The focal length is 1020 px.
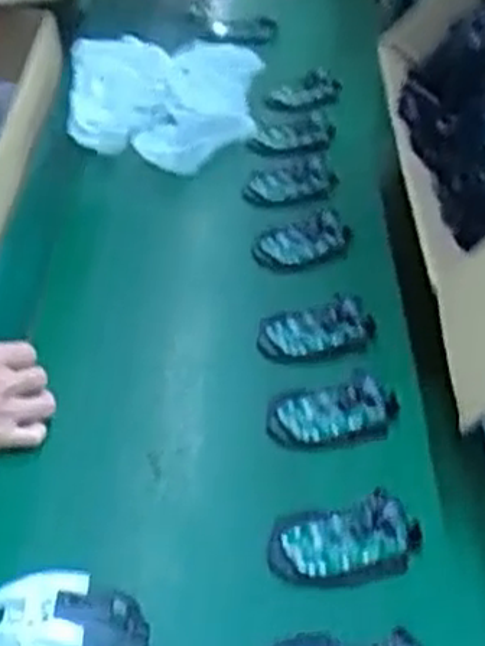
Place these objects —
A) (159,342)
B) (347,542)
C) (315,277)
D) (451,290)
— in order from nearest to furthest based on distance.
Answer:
1. (347,542)
2. (451,290)
3. (159,342)
4. (315,277)

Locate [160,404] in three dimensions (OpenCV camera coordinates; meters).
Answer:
(-0.067, 0.067, 0.838)

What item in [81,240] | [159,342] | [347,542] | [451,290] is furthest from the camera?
[81,240]

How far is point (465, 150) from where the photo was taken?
3.643ft

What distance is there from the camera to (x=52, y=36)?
52.25 inches

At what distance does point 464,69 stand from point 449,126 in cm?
6.4

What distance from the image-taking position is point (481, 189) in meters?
1.03

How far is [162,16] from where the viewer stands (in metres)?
1.66

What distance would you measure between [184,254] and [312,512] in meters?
0.46

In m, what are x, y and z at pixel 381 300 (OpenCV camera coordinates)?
(0.131, -0.020, 0.995)

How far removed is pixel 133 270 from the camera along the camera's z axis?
1.09 metres

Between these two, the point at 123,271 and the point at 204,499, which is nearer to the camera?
the point at 204,499

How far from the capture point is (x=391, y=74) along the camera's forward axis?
1192mm

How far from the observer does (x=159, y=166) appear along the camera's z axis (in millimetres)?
1235

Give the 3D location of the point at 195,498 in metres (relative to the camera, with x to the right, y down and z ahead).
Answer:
(-0.036, 0.134, 0.773)

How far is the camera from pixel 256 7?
1.73m

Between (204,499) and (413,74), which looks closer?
(204,499)

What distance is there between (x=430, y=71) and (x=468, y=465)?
512 millimetres

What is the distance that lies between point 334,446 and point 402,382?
90 millimetres

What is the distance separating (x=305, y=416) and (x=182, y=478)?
13.3 cm

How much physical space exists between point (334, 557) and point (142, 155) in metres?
0.63

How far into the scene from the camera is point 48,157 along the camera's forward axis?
1.31 m

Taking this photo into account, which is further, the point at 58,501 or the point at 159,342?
the point at 159,342
